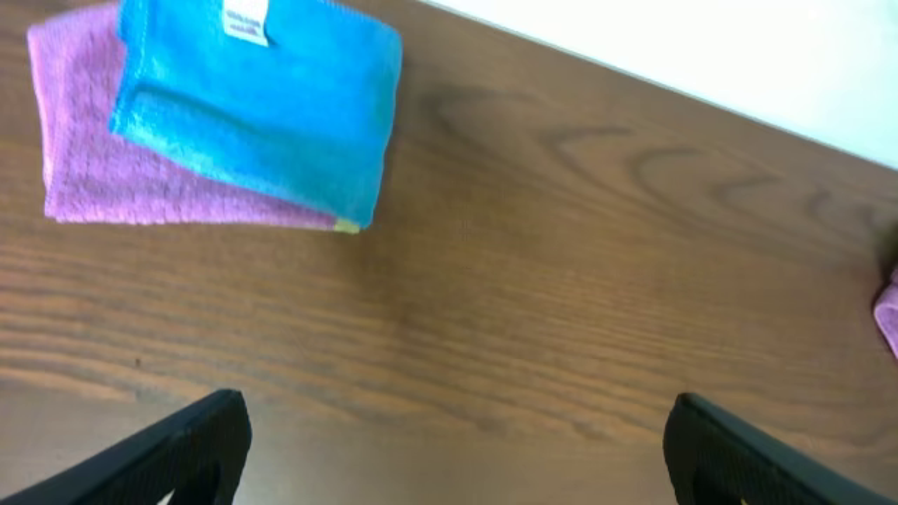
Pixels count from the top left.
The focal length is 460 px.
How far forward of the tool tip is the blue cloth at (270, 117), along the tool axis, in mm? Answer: Roughly 187 mm.
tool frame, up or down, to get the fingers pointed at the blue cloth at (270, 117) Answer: Up.
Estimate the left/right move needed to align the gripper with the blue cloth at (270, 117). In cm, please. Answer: 10.0 cm to the left.
